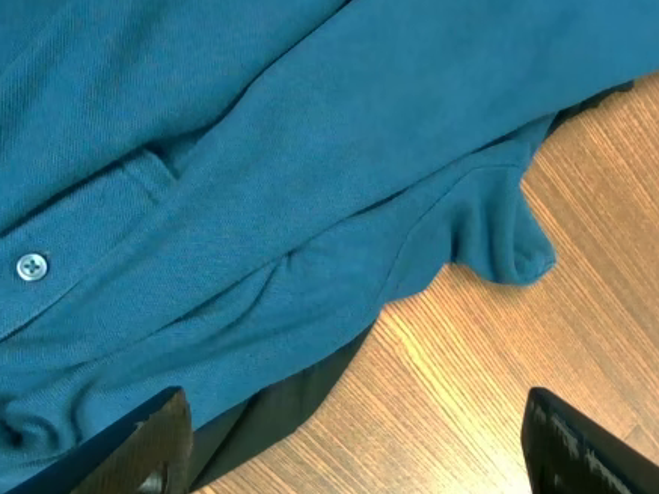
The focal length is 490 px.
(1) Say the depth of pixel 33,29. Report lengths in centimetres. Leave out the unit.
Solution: 20.8
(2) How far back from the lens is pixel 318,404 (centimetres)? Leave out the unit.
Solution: 26.5
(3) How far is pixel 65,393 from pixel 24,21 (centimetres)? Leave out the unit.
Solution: 15.6
